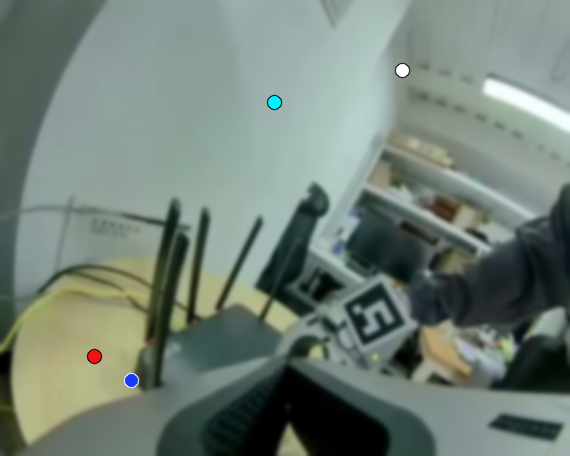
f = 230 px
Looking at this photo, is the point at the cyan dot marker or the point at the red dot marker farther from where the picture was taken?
point at the cyan dot marker

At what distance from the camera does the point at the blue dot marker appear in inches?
8.5

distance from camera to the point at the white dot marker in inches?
76.7

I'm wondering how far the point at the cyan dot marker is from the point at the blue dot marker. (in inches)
28.8

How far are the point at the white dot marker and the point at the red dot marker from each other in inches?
114.2

